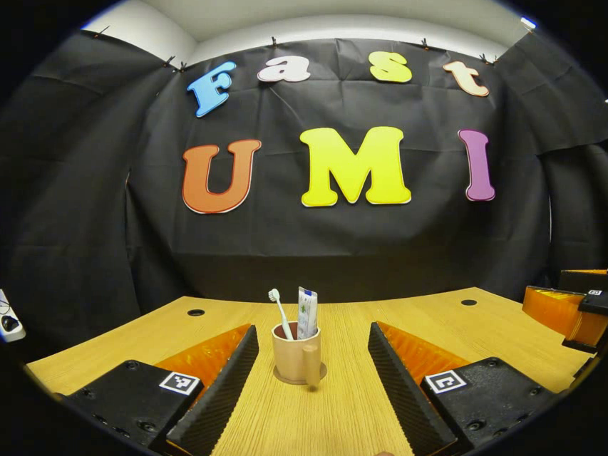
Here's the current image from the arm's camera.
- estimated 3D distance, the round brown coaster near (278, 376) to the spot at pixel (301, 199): 53.5 centimeters
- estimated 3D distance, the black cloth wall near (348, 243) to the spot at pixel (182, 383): 62.4 centimeters
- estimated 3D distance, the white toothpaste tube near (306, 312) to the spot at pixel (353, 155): 55.9 centimeters
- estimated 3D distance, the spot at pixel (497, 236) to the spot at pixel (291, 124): 85.4 centimeters
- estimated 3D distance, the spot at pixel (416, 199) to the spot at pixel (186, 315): 78.4 centimeters
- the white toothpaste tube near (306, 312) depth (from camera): 31.5 centimeters
